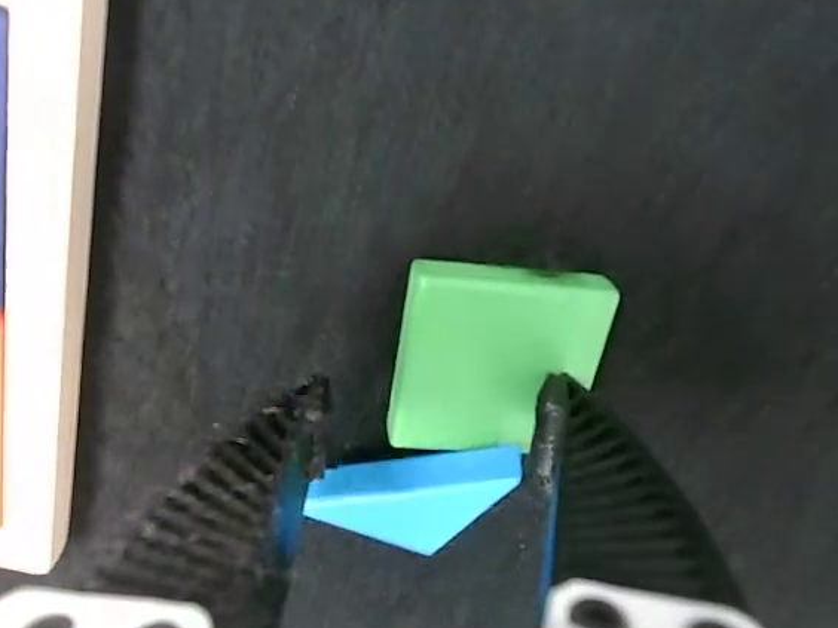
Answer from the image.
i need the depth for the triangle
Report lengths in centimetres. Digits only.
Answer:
12.9
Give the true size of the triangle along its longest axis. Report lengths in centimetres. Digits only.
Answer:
3.8
